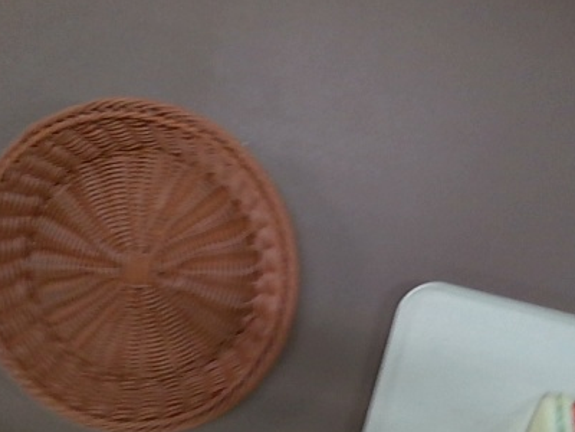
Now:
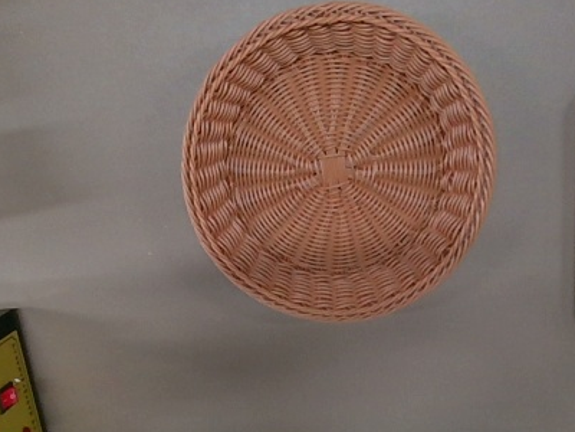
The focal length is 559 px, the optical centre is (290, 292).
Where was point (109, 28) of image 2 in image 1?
out of view
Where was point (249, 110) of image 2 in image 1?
[75, 177]
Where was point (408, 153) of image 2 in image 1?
[220, 280]
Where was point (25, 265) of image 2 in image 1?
out of view
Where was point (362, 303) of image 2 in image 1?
[119, 416]
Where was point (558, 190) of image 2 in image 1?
[358, 370]
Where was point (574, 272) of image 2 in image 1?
out of view
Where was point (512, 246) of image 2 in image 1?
[299, 410]
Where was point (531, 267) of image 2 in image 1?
out of view
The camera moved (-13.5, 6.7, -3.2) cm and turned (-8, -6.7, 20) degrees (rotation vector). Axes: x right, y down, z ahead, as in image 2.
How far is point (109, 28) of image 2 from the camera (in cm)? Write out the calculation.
Same point in image 1: out of view, so can't triangulate
Estimated depth ≈ 55.1 cm
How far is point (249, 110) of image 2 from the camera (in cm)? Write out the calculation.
Same point in image 1: (75, 177)
Lens distortion: small
Corrected for the turn = (75, 177) rotated by (8, 6.7, -20) degrees = (102, 171)
Disparity in x = 102 − 249 = -147 px
Pixels from centre = 102 − 290 = -188 px
Depth = (focal length × move right − pixels from centre × move ahead) / disparity = (559 × (-13.5) − (-188) × (-3.2)) / (-147) = (-7546.5 − 601.6) / (-147) = -8148.1 / (-147) = 55.4 cm
